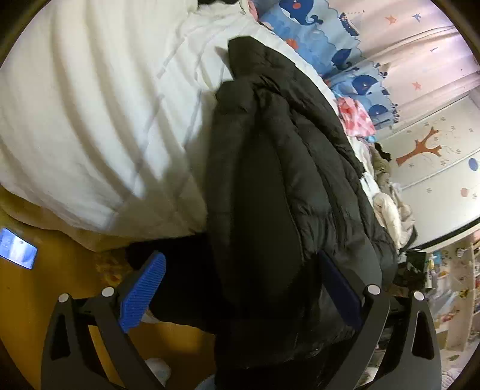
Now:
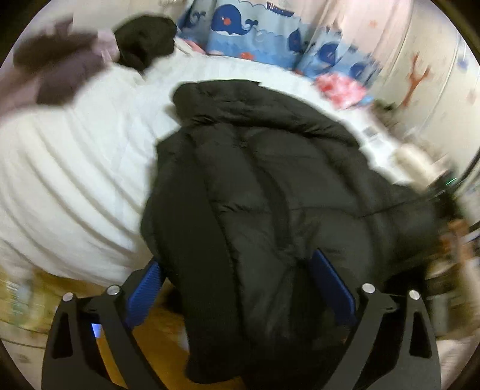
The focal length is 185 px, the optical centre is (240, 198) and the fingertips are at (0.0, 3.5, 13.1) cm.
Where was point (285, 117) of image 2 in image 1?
[330, 125]
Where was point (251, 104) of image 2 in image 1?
[310, 96]
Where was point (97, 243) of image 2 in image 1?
[93, 172]
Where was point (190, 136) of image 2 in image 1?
[256, 95]
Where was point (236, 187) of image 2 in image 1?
[311, 186]
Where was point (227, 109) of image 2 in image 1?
[294, 89]
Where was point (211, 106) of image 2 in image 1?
[279, 76]
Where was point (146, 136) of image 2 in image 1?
[196, 65]
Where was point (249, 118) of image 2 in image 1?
[306, 109]
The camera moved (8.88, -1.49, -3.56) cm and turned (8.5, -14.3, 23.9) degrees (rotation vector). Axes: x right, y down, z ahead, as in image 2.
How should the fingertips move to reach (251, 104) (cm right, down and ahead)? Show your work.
In image 1: (310, 96)
Lens distortion: significant, but it mostly cancels in the depth
Corrected for the turn = (310, 96) rotated by (-8.5, 14.3, -23.9) degrees = (314, 92)
Disparity in x = 314 - 251 = 63 px
Pixels from centre = 314 - 240 = 74 px
Depth = (focal length * move right - pixels from centre * move ahead) / disparity = (185 * 8.88 - 74 * (-3.56)) / 63 = (1642.8 - (-263.44)) / 63 = 1906.24 / 63 = 30.3 cm
Right of the camera: about 2.1 cm
Down from the camera: about -17.1 cm
Offset = (right, down, depth) - fingertips = (2.1, -17.1, 30.3) - (0.0, 3.5, 13.1) = (2.1, -20.6, 17.2) cm
Between the fingers? no
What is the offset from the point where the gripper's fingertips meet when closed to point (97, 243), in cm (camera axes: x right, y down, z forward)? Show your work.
In image 1: (93, 172)
Lens distortion: too large to triangulate
Depth: about 15.9 cm
Right of the camera: about -16.2 cm
Down from the camera: about 5.1 cm
Offset = (right, down, depth) - fingertips = (-16.2, 5.1, 15.9) - (0.0, 3.5, 13.1) = (-16.2, 1.6, 2.8) cm
Between the fingers? no
